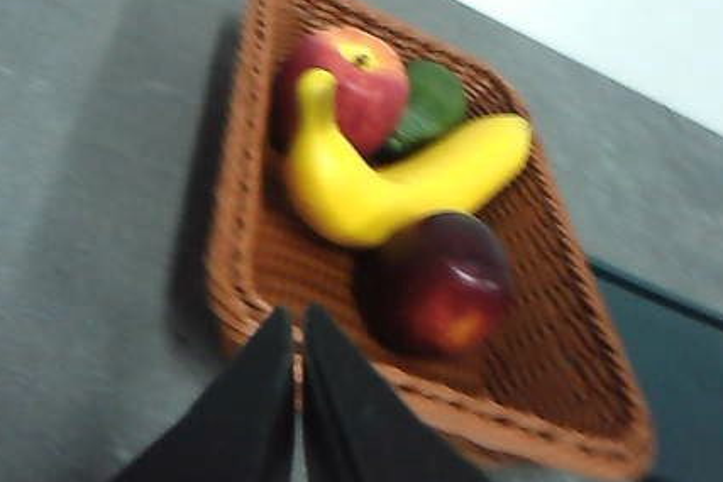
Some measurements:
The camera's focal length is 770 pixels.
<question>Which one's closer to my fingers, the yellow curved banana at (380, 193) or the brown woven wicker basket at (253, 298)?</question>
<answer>the brown woven wicker basket</answer>
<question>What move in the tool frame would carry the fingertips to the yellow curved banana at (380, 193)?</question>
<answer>right by 3.6 cm, down by 7.4 cm, forward by 21.9 cm</answer>
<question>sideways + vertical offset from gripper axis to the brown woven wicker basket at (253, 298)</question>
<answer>left by 1.6 cm, down by 6.6 cm</answer>
